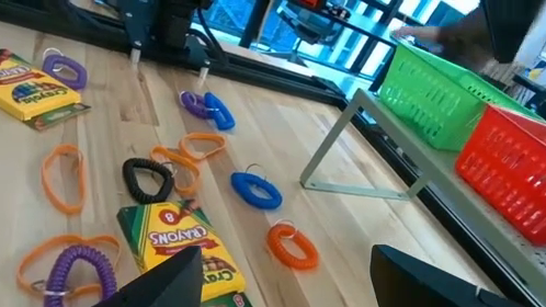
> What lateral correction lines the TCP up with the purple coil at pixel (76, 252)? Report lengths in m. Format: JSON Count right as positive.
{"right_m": -0.134}
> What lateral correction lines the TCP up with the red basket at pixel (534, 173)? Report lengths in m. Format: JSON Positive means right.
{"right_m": 0.187}
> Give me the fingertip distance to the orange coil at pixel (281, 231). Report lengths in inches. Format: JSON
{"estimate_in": 10.0}
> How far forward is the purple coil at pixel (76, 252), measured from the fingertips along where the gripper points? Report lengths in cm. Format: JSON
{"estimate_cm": 11.0}
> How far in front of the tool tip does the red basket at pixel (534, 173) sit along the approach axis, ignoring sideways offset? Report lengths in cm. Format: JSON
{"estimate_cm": 14.6}
